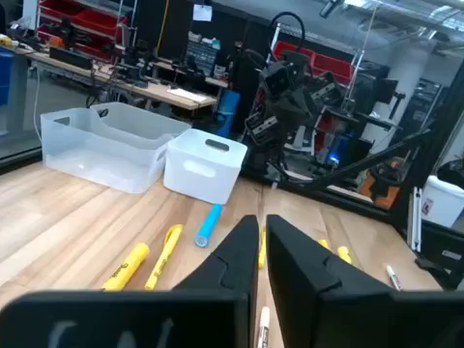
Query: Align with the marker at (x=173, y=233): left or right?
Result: left
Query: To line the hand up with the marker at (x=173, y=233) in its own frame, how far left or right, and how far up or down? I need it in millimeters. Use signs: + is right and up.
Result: -95, -162
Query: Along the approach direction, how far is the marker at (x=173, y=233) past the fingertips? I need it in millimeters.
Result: 277
